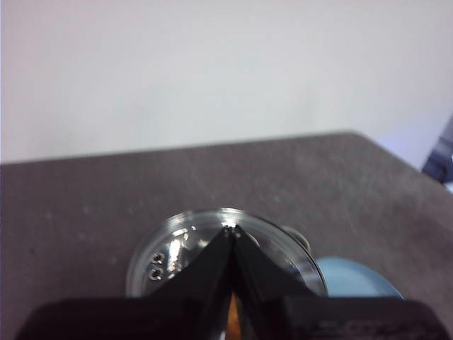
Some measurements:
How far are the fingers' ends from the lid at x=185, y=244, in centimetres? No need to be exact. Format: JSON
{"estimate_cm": 33}
